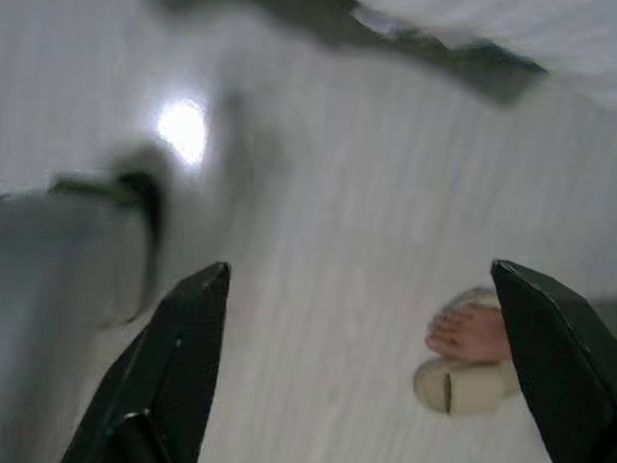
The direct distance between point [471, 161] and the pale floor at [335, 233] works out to 23.1 centimetres.
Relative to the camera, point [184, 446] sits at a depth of 7.9 centimetres.
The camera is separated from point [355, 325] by 67.0 centimetres.
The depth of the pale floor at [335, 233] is 62.3 centimetres.
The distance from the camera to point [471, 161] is 63.9 centimetres.
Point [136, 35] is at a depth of 51.7 centimetres.
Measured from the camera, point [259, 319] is 63.2 centimetres away.
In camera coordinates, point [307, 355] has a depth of 66.6 centimetres.
